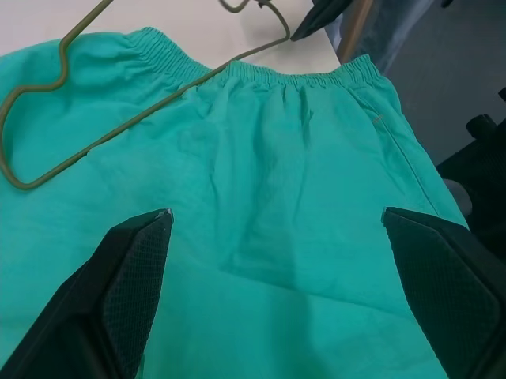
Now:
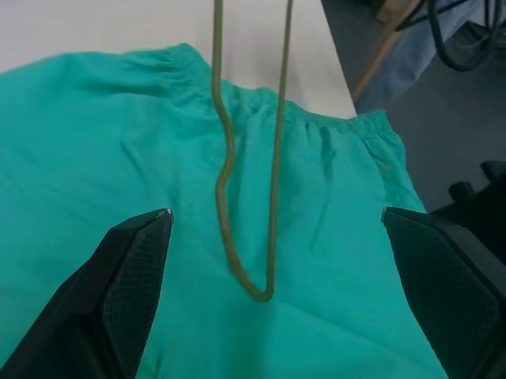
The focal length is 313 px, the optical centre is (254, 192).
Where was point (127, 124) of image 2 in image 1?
[93, 129]
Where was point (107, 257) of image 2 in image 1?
on the gripper
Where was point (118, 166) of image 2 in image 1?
[89, 173]
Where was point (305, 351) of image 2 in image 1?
[293, 329]
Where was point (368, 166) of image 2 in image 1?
[356, 121]
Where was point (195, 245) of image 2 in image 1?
[173, 239]
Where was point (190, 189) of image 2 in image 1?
[164, 183]
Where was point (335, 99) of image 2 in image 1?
[317, 54]
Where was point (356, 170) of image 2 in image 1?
[341, 128]
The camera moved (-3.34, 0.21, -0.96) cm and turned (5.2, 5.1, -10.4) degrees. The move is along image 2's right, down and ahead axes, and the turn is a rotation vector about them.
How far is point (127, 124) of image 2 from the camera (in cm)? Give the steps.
Same point in image 1: (93, 129)
Lens distortion: small
With the camera's turn undone = (93, 129) rotated by (-5.2, -5.1, 10.4) degrees = (72, 124)
Shift in x = 72 - 127 = -55 px
Pixels from centre = 72 - 254 = -182 px
Depth = (focal length × move right - pixels from centre × move ahead) / shift = (313 × (-3.34) - (-182) × (-0.96)) / (-55) = (-1045.42 - 174.72) / (-55) = -1220.14 / (-55) = 22.2 cm
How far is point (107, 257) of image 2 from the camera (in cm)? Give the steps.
Same point in image 1: it moves with the camera, so can't triangulate
Estimated depth ≈ 6.9 cm
